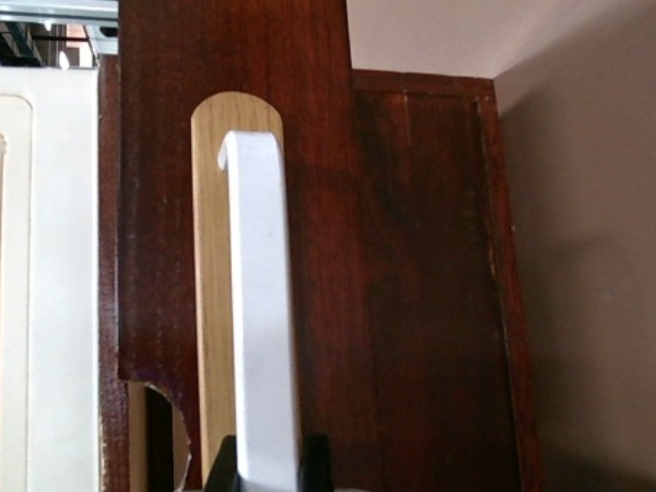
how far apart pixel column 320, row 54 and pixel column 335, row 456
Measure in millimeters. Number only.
131

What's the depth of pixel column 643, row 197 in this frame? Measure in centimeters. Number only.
20.9

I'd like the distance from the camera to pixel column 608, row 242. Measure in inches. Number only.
8.9

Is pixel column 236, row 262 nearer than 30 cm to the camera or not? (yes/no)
yes

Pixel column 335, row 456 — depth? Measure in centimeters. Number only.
16.7

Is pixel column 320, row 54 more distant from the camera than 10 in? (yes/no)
no

